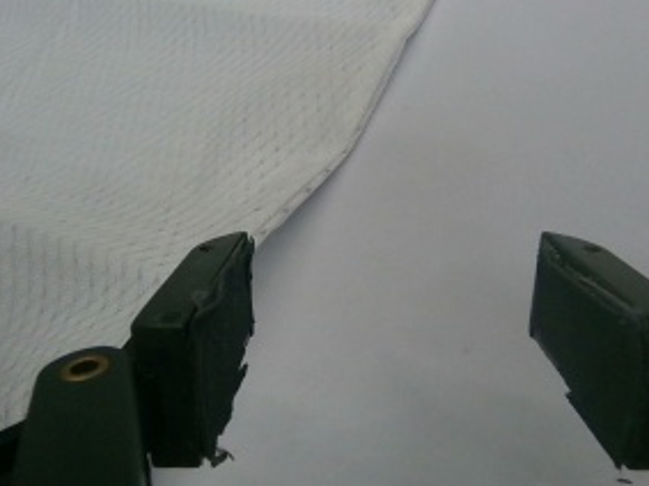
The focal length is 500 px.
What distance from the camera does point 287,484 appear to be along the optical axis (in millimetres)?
145

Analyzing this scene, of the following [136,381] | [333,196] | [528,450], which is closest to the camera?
[136,381]

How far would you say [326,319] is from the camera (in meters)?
0.169

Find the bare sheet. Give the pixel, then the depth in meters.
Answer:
[608, 104], 0.200 meters

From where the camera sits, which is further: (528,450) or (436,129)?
(436,129)

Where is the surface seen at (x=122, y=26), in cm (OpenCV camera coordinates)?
(-11.1, -12.0, 27.9)

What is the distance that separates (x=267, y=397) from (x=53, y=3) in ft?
0.915

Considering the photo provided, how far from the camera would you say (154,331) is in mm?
70

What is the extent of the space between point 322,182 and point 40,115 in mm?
153

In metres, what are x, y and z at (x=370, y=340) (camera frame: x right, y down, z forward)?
(0.015, 0.032, 0.163)

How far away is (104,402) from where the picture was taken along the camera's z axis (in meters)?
0.063

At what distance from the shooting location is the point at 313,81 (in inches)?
9.08

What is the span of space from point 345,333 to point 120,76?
0.599 feet

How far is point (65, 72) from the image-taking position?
0.871ft

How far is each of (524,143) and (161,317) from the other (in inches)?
6.63

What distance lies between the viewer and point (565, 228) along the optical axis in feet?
0.572

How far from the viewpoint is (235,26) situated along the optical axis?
0.860 feet

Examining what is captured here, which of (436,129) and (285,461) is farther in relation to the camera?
(436,129)
